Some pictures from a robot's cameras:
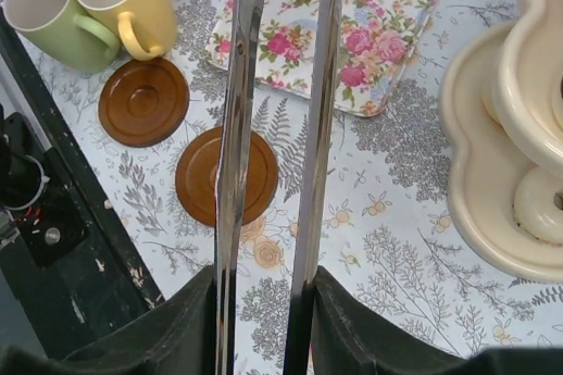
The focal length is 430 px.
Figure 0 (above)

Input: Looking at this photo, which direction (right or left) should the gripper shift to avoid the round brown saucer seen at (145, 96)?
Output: right
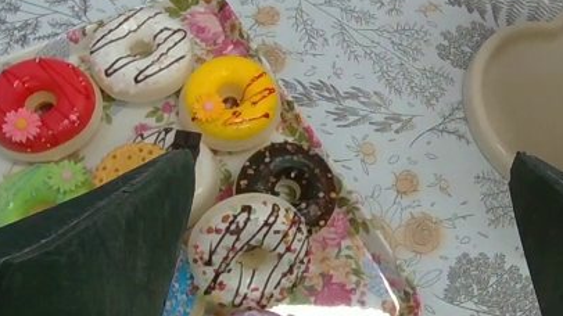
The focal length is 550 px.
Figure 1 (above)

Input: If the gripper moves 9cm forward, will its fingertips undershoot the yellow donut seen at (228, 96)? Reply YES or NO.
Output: YES
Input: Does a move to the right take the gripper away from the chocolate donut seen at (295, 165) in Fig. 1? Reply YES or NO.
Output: YES
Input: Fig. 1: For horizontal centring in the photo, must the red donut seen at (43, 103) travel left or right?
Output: right
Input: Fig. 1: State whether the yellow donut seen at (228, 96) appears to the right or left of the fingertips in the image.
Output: left
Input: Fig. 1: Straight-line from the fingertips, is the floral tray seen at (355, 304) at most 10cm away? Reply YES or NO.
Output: NO
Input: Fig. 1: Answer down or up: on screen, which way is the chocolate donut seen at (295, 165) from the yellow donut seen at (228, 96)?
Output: down
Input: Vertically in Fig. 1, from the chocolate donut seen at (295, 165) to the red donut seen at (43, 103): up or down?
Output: up
